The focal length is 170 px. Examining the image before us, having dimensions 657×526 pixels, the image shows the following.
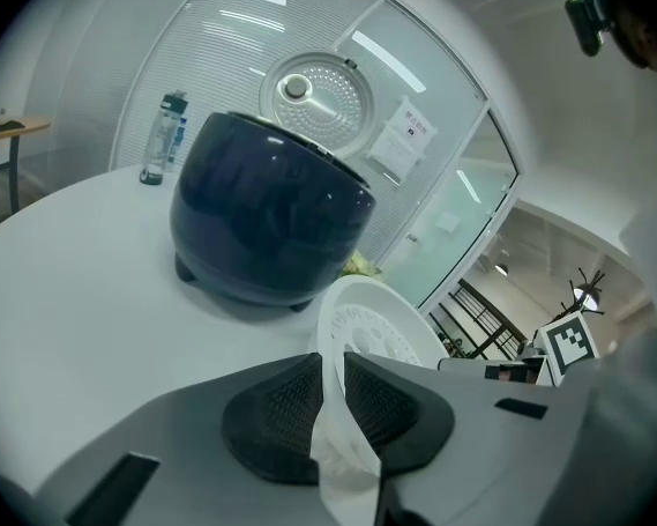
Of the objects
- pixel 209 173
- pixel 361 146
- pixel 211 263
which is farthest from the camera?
pixel 361 146

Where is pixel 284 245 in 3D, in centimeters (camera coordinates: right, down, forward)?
(-4.3, -1.7, 16.8)

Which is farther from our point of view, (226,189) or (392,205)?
(392,205)

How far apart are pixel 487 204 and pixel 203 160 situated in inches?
89.64

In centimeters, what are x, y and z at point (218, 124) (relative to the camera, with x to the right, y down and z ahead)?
(-10.3, -13.0, 12.4)

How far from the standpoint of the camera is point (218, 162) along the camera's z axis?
0.128m

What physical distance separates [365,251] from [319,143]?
1064mm

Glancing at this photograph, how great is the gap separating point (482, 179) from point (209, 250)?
6.989ft

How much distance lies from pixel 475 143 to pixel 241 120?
1.920 metres

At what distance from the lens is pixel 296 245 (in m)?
0.173

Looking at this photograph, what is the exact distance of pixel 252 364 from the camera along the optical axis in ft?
0.560

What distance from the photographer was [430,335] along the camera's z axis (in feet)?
0.653

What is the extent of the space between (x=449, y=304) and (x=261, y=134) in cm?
250.4

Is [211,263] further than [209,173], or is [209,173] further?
[211,263]

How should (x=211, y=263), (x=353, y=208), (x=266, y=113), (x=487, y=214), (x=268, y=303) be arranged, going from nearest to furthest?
(x=211, y=263)
(x=353, y=208)
(x=268, y=303)
(x=266, y=113)
(x=487, y=214)

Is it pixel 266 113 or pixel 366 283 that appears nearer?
pixel 366 283

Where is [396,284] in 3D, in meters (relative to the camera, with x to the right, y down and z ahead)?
(0.887, 0.285, 2.172)

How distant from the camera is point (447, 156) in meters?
1.033

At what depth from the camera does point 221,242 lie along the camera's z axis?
0.148m

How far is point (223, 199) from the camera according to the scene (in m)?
0.136

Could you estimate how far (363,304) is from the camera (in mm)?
188

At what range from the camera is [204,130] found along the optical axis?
5.26 inches

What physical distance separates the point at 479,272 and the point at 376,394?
5.342 meters
